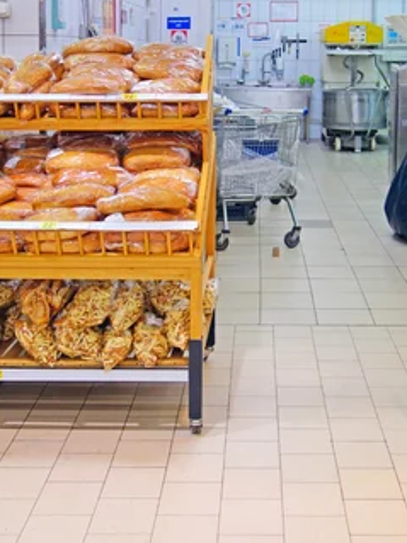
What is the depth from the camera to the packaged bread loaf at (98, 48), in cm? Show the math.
Edge pixels: (62, 49), (133, 45)
Actual size parallel to the image plane ≈ 30.4 cm
Apparent size = √((133 - 62)² + (49 - 45)²) = 71 px
Focal length ≈ 890 px
Distance from the camera = focal length · actual size / apparent size = 890 · 30.4 / 71 = 381.1 cm
